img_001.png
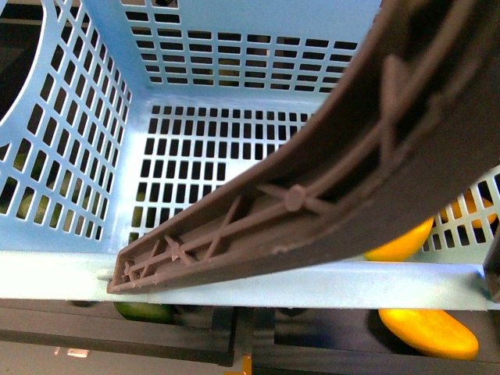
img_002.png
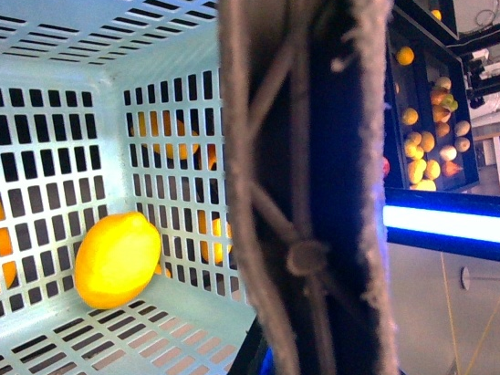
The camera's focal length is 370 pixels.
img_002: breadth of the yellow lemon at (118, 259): 81 millimeters
